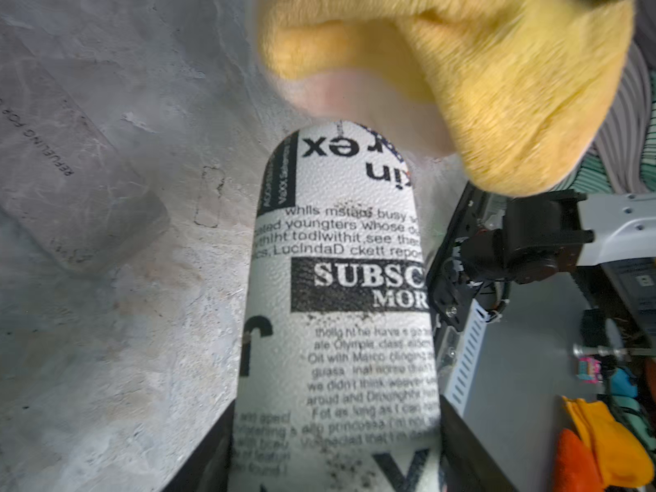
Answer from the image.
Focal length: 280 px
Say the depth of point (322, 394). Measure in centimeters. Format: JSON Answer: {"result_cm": 8.0}
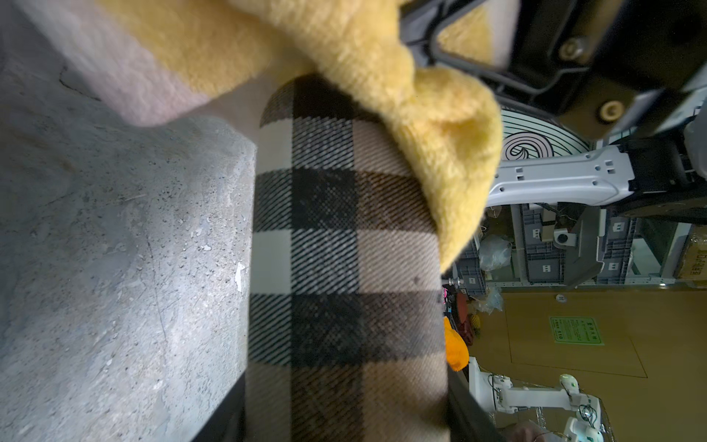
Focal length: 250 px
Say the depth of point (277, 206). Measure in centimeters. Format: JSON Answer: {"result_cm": 7.5}
